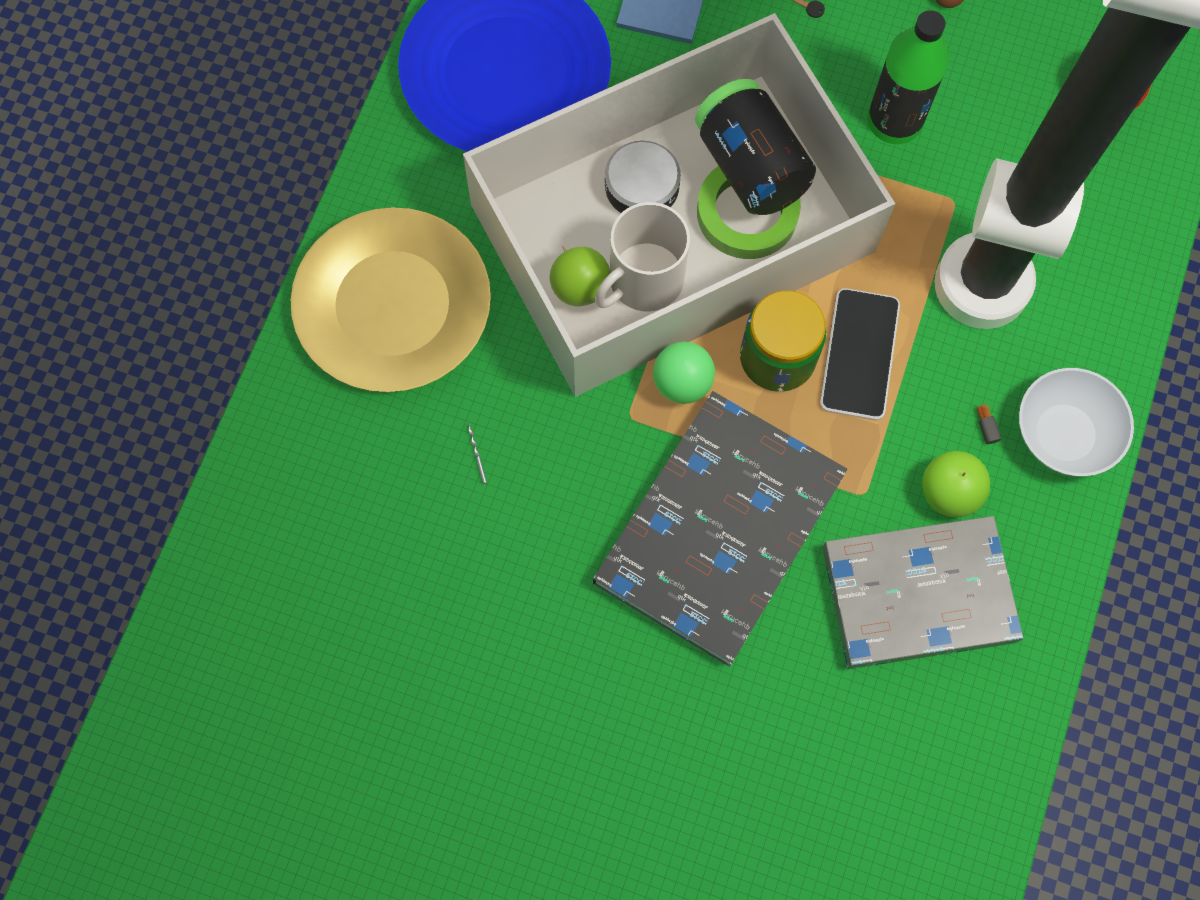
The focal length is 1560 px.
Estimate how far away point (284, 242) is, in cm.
267.5
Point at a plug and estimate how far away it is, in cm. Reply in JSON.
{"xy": [988, 425], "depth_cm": 167.7}
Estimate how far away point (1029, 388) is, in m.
1.66
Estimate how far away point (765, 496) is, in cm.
164.0
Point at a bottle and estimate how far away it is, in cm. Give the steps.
Pixel: (909, 80)
Endpoints: (884, 66), (938, 87)
Size in the image = sqrt((938 - 884)^2 + (87 - 66)^2) = 58 px
Real size: about 6.3 cm
Depth = focal length * real size / size in the image = 1560 * 6.3 / 58 = 169.4 cm
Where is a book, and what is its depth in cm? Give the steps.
Pixel: (720, 527)
Endpoints: (660, 624), (777, 428)
Size in the image = sqrt((777 - 660)^2 + (624 - 428)^2) = 228 px
Real size: about 24.7 cm
Depth = focal length * real size / size in the image = 1560 * 24.7 / 228 = 169.0 cm
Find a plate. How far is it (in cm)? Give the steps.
Pixel: (390, 299)
Endpoints: (291, 300), (489, 300)
Size in the image = 489 - 291 = 198 px
Real size: about 21.8 cm
Depth = focal length * real size / size in the image = 1560 * 21.8 / 198 = 171.8 cm
